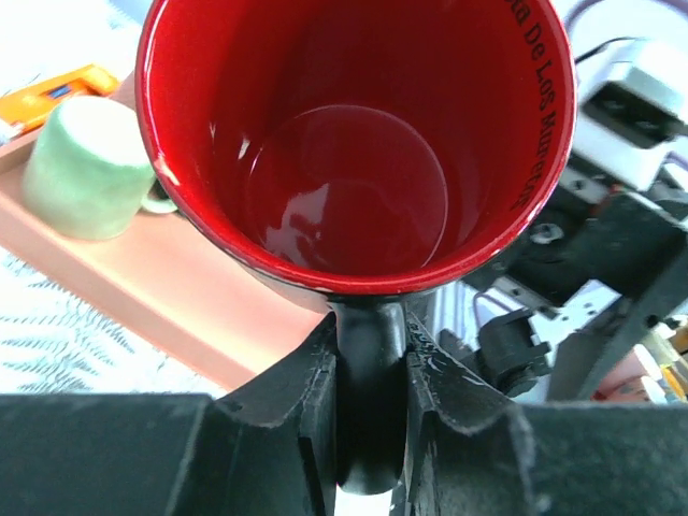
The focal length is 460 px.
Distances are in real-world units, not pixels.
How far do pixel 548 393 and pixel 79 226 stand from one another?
1.227ft

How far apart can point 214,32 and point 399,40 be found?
58 millimetres

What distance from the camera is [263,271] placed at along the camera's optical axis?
0.317 feet

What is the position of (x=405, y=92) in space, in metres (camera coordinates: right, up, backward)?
(0.022, 0.057, -0.160)

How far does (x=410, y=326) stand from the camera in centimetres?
12.0

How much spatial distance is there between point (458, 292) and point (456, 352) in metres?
0.16

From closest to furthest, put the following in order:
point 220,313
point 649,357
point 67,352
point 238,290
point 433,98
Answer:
point 433,98 → point 67,352 → point 220,313 → point 238,290 → point 649,357

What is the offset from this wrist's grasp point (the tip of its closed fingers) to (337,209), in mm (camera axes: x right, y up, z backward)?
(-11, 37, -12)

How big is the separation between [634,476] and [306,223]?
13.6cm

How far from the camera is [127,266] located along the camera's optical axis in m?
0.42

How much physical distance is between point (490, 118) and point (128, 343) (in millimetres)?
356

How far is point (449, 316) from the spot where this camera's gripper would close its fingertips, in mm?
613

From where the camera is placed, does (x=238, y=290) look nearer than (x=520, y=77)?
No

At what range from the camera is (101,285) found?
0.38 metres

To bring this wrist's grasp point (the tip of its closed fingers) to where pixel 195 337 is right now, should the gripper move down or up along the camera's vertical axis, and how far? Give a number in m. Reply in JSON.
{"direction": "down", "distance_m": 0.046}

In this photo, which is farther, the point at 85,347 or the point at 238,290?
the point at 238,290

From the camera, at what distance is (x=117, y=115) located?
38.9cm

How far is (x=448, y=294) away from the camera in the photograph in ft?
2.56

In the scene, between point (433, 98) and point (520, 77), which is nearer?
point (520, 77)

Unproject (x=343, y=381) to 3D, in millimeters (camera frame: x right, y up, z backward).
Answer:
(0, -23, -88)

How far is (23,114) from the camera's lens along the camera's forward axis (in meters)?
0.43

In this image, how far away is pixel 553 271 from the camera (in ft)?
0.88

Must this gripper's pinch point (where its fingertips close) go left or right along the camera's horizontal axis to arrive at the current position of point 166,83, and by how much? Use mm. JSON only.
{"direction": "left", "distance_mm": 51}

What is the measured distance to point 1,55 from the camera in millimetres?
498

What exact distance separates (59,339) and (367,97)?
0.32 meters

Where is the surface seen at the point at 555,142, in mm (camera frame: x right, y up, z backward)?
(53, 29, -112)

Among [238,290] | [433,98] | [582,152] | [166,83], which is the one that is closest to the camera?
[166,83]
